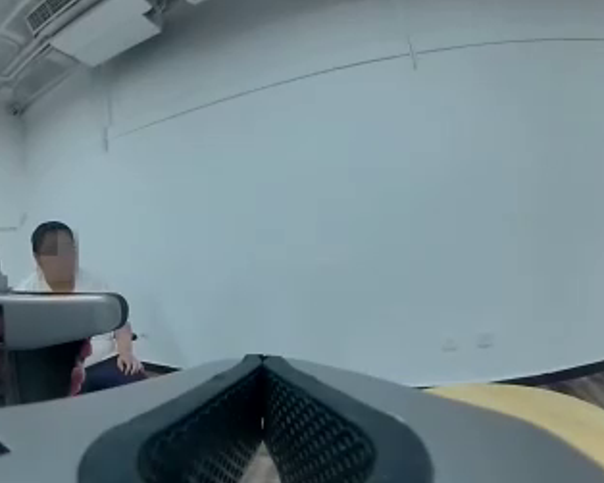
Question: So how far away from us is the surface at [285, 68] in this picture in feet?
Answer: 5.7 ft

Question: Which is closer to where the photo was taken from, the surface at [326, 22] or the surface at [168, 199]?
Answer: the surface at [326, 22]

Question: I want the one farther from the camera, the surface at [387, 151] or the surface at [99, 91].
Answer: the surface at [99, 91]

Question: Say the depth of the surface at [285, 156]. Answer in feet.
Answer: 5.8 ft

